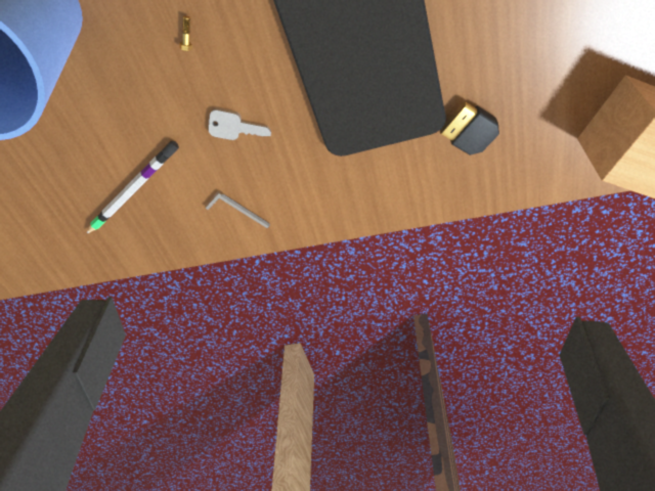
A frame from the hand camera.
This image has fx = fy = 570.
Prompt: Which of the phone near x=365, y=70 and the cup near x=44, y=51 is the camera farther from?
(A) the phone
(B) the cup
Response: A

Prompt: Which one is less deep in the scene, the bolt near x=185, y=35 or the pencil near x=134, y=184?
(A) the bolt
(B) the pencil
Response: A

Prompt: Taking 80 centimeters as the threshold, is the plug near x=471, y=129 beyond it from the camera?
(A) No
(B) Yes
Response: A

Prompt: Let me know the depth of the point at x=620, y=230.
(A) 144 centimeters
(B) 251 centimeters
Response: A

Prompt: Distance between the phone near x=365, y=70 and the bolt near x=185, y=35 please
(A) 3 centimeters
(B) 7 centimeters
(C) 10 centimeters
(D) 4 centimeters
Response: C

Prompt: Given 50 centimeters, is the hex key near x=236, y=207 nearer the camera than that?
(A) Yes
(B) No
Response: A

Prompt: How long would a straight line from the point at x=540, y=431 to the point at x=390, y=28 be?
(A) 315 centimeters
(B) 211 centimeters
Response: B

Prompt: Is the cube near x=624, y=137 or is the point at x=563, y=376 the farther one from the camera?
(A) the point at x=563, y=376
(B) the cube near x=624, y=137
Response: A

